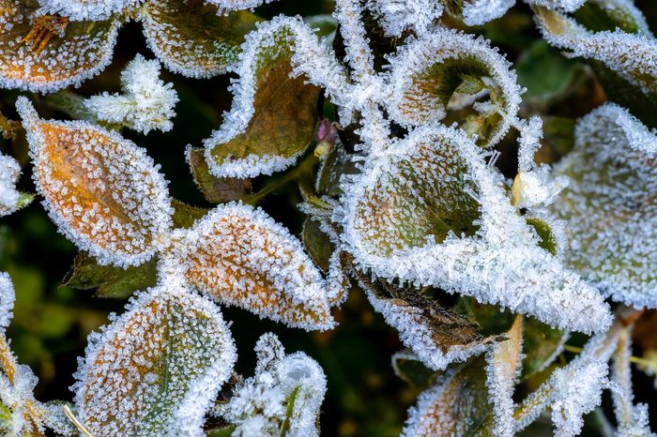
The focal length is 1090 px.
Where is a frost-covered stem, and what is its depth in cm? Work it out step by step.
Pixel: (547, 387)
Opposite edges: (515, 422), (623, 323)
Size in the image = √((623 − 515)² + (422 − 323)²) = 147 px
Physical size ≈ 2.4 cm
Distance from the camera = focal length × physical size / size in the image = 1090 × 2.4 / 147 = 17.8 cm
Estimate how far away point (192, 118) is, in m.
0.203
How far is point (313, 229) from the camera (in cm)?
17.9
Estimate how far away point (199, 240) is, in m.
0.170
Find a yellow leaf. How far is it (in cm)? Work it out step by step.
Pixel: (99, 188)
Opposite edges: (18, 101), (155, 249)
Size in the image = √((155 − 18)² + (249 − 101)²) = 202 px
Physical size ≈ 3.1 cm
Distance from the camera = focal length × physical size / size in the image = 1090 × 3.1 / 202 = 16.7 cm
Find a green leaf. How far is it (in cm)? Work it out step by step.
Pixel: (156, 366)
Opposite edges: (84, 426), (218, 309)
Size in the image = √((218 − 84)² + (426 − 309)²) = 178 px
Physical size ≈ 2.7 cm
Distance from the camera = focal length × physical size / size in the image = 1090 × 2.7 / 178 = 16.5 cm
